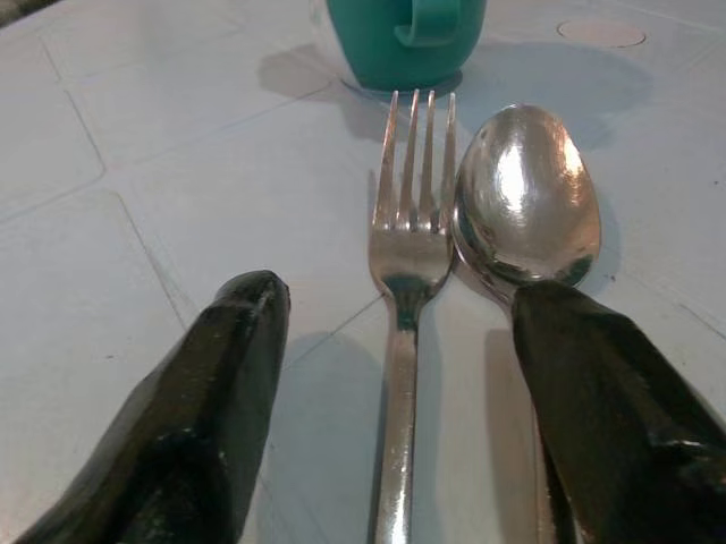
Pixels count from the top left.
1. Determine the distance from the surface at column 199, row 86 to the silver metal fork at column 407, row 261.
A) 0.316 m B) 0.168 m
B)
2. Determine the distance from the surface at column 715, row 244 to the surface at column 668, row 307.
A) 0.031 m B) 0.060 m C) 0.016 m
A)
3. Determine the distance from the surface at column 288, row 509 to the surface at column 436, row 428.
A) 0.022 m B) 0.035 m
B)
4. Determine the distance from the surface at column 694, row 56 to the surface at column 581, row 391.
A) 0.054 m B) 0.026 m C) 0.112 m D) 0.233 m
D)
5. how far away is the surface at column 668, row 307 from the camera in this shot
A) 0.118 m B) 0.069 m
A)
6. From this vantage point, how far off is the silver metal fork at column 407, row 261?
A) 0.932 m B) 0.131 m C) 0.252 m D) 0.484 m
B)
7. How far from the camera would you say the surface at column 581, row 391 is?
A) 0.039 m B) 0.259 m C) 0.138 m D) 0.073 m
D)
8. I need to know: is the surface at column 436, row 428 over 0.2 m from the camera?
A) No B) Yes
A)
